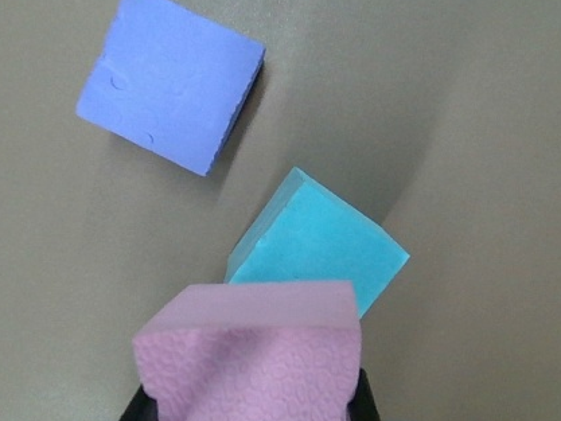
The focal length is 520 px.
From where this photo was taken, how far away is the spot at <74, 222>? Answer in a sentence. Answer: The camera sees the spot at <74, 222> at a depth of 11.0 inches.
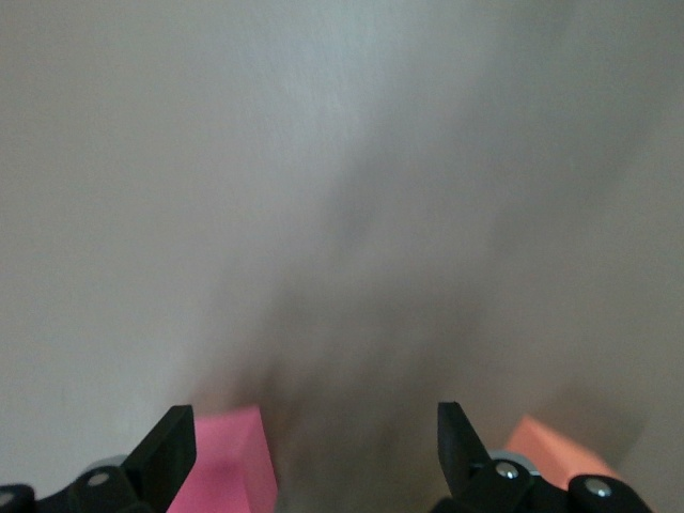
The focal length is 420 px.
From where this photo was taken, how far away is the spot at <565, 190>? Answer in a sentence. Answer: The camera sees the spot at <565, 190> at a depth of 10.0 inches.
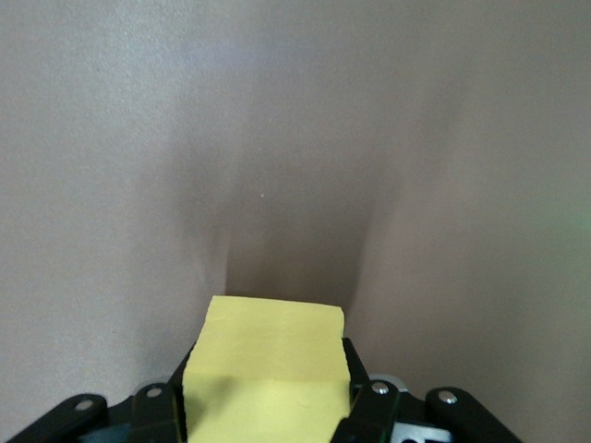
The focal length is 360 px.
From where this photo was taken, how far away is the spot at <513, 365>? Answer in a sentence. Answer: The camera sees the spot at <513, 365> at a depth of 9.5 inches.
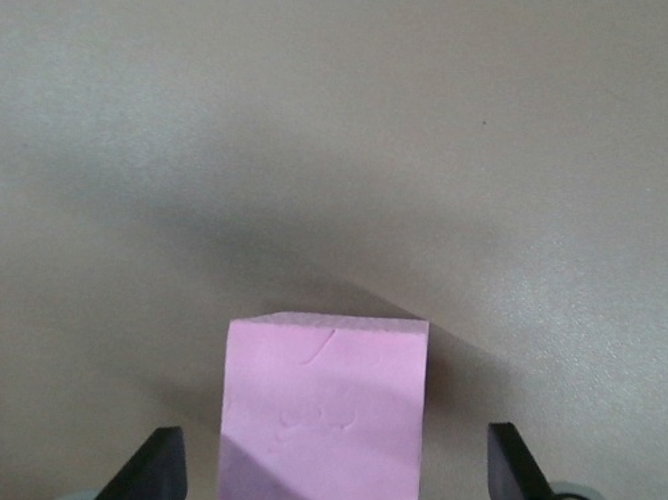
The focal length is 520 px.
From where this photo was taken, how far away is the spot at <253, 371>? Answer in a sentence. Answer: The camera sees the spot at <253, 371> at a depth of 6.2 inches.
